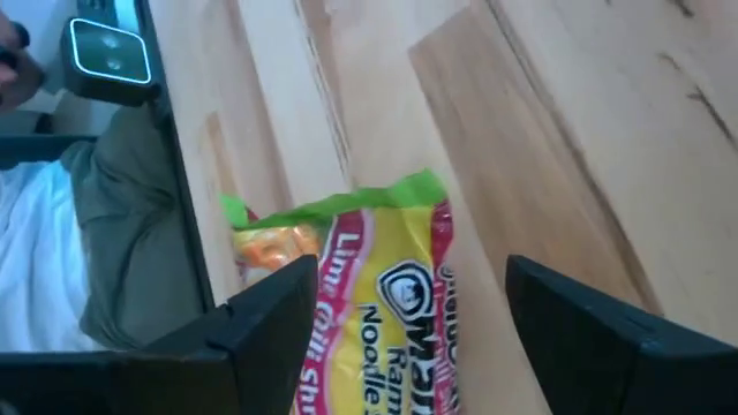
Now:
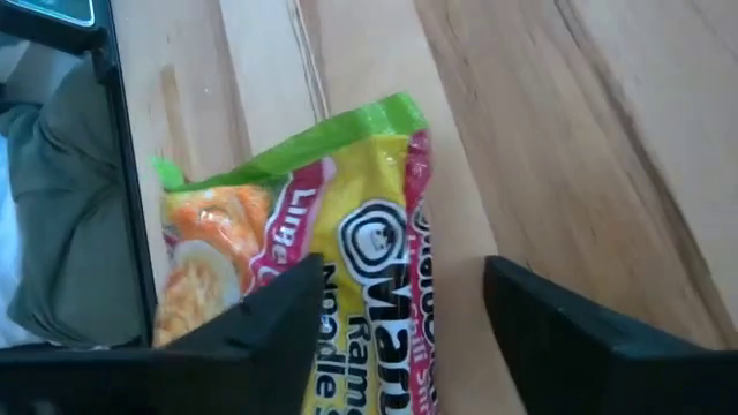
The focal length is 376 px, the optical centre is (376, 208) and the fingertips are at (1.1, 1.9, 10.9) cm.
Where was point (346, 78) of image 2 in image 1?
[362, 125]
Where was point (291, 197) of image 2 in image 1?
[336, 240]
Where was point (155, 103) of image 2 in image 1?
[203, 143]
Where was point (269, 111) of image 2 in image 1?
[300, 150]
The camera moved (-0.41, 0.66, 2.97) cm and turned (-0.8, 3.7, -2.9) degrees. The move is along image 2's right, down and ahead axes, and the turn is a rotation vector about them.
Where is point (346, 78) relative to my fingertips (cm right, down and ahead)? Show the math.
In image 1: (362, 125)
Lens distortion: small
Without the rotation = (362, 125) rotated by (0.8, -3.7, 2.9) degrees = (342, 118)
Shift in y = 118 - 78 = 40 px
Pixels from centre = 118 - 208 = -90 px
Depth = (focal length * move down - pixels from centre * move ahead) / shift = (376 * 0.66 - (-90) * 2.97) / 40 = (248.16 - (-267.3)) / 40 = 515.46 / 40 = 12.9 cm
Right of the camera = (x - centre x) * depth / focal length = (346 - 376) * 12.9 / 376 = -1.0 cm
Down from the camera = (y - centre y) * depth / focal length = (78 - 208) * 12.9 / 376 = -4.5 cm
Offset = (right, down, depth) - fingertips = (-1.0, -4.5, 12.9) - (1.1, 1.9, 10.9) = (-2.1, -6.4, 2.0) cm
Between the fingers? no
